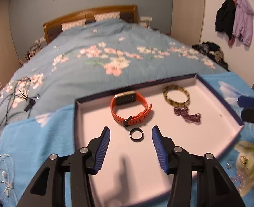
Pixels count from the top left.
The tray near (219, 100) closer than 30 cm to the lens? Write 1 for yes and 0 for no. 1
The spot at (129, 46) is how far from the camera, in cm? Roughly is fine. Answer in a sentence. Looking through the camera, the spot at (129, 46) is about 74 cm away.
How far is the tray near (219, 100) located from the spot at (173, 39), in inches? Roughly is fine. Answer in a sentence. Taking depth into account, the tray near (219, 100) and the spot at (173, 39) are 40 in apart.
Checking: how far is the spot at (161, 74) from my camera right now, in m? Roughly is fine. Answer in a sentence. In camera coordinates, the spot at (161, 74) has a depth of 0.41 m.
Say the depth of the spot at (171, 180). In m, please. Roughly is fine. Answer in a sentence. Seen from the camera, the spot at (171, 180) lies at a depth of 0.11 m.
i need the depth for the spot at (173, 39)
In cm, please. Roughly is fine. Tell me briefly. The depth of the spot at (173, 39) is 92 cm.
